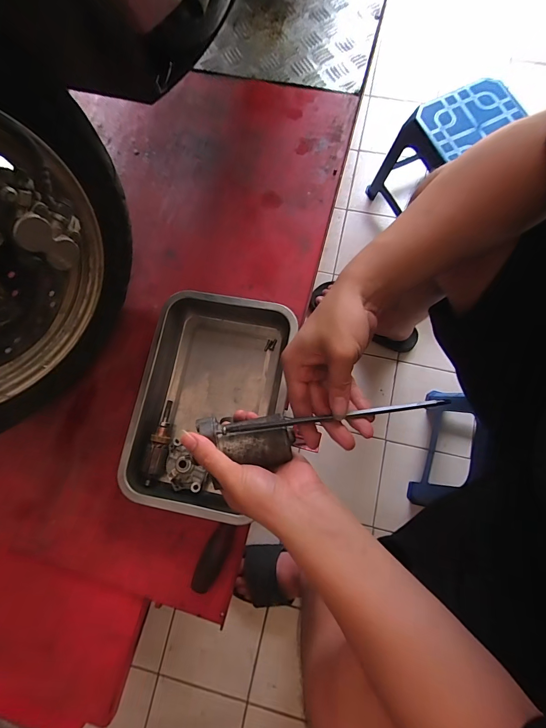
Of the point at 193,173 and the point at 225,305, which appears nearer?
the point at 225,305

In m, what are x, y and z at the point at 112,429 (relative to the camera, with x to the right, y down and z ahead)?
(-0.263, 0.107, 0.557)

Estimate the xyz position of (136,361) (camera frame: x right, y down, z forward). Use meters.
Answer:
(-0.233, -0.005, 0.584)

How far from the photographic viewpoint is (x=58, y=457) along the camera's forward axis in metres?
0.530

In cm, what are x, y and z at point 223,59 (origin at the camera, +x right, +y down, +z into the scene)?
(-9.7, -58.8, 66.0)

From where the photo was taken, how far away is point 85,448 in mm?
543

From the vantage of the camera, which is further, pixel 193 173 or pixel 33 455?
pixel 193 173

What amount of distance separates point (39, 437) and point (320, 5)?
0.948 metres

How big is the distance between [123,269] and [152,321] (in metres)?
0.103

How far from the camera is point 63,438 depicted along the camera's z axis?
1.777 feet

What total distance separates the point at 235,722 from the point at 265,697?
3.03 inches

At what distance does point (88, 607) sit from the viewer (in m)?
0.479

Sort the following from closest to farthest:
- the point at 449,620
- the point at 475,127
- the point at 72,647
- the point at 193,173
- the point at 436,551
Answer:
the point at 449,620 → the point at 436,551 → the point at 72,647 → the point at 193,173 → the point at 475,127

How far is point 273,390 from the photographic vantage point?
53.6cm

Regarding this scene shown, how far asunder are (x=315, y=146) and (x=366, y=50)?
225 millimetres

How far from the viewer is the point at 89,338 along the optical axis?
56.8cm

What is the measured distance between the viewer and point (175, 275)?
571 millimetres

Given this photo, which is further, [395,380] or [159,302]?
[395,380]

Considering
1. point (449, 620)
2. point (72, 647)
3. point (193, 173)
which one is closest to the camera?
point (449, 620)

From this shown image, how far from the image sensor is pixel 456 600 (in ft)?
1.250

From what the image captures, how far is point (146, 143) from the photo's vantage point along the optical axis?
0.642 metres

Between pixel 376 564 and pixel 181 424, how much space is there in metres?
0.336

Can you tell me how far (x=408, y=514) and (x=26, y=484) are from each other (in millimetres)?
746
